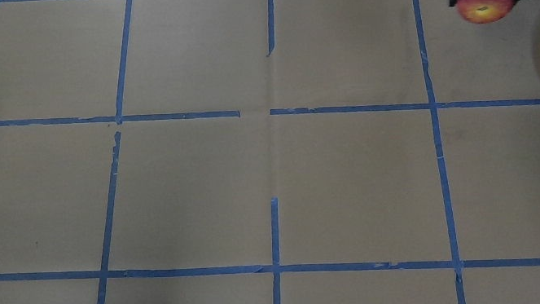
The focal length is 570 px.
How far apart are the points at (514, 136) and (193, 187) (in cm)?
48.1
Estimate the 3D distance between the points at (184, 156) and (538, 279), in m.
0.523
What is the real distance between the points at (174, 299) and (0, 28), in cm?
56.0
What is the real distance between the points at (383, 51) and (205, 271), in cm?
43.9
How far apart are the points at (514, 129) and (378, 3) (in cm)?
29.4
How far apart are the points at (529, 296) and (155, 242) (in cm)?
51.0
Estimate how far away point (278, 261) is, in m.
0.790
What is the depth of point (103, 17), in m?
0.981
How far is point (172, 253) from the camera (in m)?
0.802
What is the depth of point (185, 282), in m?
0.783
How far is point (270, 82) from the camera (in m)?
0.906
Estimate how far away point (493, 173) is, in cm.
82.8
